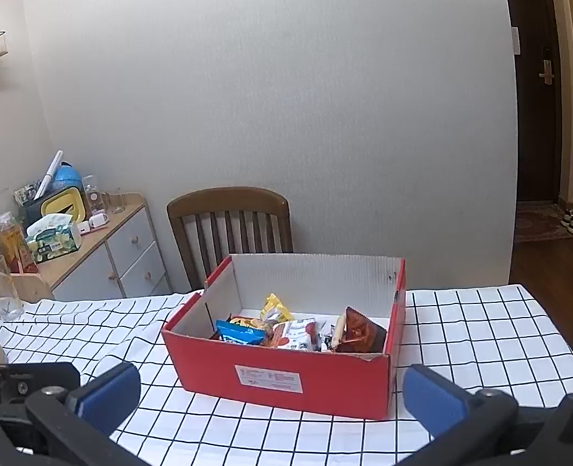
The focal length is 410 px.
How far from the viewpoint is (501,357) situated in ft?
1.594

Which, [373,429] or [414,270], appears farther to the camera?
[414,270]

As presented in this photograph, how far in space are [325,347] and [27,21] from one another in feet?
5.077

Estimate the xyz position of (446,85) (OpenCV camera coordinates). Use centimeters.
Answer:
(49.5, -46.7, 113.8)

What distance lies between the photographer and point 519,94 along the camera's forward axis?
2496 millimetres

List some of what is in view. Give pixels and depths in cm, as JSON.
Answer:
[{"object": "brown packet", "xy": [359, 331], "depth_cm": 51.7}]

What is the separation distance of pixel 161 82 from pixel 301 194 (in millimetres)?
598

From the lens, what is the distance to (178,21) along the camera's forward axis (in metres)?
1.141

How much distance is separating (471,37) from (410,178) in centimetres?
51.3

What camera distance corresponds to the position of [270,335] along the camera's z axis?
1.809 ft

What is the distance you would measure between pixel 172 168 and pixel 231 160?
21.2 centimetres

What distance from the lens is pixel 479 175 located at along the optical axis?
4.052 ft

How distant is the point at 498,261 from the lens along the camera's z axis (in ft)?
4.419

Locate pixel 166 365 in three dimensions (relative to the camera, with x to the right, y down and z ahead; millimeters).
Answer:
(-186, 202, 582)

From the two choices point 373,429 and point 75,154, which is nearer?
point 373,429

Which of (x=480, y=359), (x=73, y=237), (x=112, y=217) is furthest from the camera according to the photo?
(x=112, y=217)

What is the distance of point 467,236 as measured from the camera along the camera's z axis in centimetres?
132.4

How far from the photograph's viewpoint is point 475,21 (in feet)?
3.401
